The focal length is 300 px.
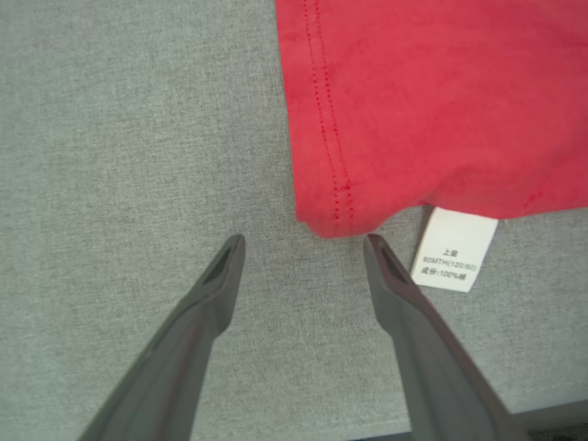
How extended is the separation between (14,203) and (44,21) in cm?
9.1

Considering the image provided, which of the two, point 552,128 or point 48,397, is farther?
point 48,397

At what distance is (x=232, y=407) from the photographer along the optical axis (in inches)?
4.89

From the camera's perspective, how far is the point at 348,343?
0.398ft

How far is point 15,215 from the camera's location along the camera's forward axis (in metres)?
0.13

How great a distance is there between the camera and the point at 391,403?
12.1 cm

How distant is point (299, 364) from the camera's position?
12.2 cm

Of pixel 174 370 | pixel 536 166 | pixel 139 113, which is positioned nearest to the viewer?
pixel 174 370

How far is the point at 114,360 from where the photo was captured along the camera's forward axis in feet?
0.41

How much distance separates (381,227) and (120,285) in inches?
4.30

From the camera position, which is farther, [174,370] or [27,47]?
[27,47]

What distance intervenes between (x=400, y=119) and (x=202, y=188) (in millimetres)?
83

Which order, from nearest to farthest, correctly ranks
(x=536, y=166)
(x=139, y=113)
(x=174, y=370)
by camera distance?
(x=174, y=370)
(x=536, y=166)
(x=139, y=113)

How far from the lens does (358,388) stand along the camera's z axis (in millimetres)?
122

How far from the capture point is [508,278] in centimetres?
11.7

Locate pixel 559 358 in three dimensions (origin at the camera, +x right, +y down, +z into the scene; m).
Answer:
(0.108, 0.057, 0.117)

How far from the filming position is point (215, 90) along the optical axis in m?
0.12

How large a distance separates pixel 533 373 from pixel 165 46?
20.8 centimetres

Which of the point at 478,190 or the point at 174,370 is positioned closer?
the point at 174,370

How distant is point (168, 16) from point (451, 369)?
6.54 inches

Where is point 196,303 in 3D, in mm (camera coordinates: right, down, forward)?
(-24, 21, 76)

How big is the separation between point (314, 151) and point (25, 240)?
0.427 feet

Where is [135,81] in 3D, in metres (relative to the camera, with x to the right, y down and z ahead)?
(-0.069, -0.061, 0.129)
